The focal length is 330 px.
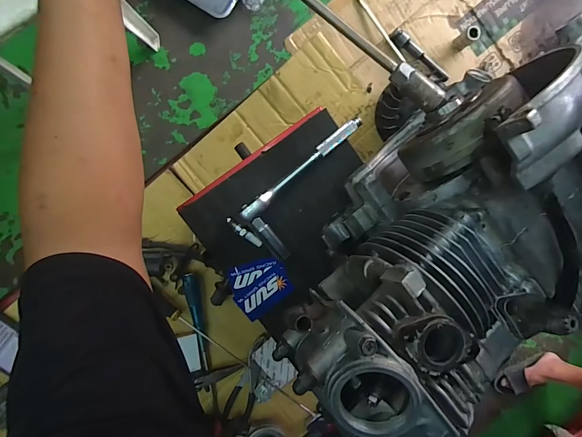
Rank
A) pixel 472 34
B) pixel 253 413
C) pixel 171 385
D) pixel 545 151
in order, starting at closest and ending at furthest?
1. pixel 545 151
2. pixel 171 385
3. pixel 472 34
4. pixel 253 413

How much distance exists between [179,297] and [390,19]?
0.594 meters

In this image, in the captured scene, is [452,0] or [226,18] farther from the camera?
[226,18]

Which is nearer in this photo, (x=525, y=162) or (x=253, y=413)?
(x=525, y=162)

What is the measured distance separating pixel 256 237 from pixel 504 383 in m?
1.479

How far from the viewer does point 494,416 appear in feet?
4.455

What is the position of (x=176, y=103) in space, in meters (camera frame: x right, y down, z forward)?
(-0.428, -0.427, 1.244)

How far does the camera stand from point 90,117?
0.842 feet

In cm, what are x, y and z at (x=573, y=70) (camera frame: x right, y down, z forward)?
(17.4, -9.1, 20.7)

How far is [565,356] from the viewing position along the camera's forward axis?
1.398 m

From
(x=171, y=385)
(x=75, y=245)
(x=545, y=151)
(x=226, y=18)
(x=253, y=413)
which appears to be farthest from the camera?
(x=226, y=18)

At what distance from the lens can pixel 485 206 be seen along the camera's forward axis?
9.85 inches

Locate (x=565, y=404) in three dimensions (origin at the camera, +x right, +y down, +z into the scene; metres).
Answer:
(1.133, 0.769, 1.379)

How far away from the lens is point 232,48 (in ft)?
4.005

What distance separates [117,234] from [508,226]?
1.004 feet

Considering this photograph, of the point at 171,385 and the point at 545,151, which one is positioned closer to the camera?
the point at 545,151

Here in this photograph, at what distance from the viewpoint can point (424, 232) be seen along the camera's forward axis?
25.9 cm

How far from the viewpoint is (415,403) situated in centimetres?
20.4

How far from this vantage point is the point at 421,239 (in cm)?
25.4

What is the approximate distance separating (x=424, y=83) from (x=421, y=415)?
10.19 inches

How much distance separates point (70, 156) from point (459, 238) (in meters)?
0.294

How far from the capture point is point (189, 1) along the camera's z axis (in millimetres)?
1171

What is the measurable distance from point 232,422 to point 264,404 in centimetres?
7.9
